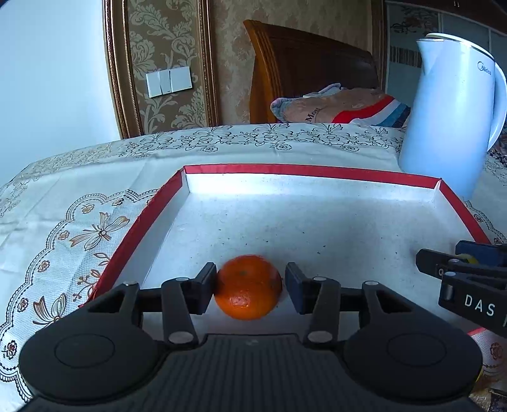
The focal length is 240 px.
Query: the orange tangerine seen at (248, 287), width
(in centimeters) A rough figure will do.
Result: about 4 centimeters
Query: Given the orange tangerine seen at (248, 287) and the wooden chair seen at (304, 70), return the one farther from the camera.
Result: the wooden chair
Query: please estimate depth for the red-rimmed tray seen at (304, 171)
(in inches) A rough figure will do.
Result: about 10 inches
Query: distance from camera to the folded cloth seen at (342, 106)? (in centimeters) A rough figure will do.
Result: about 99 centimeters
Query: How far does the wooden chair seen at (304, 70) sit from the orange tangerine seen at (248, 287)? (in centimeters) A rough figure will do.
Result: about 130 centimeters
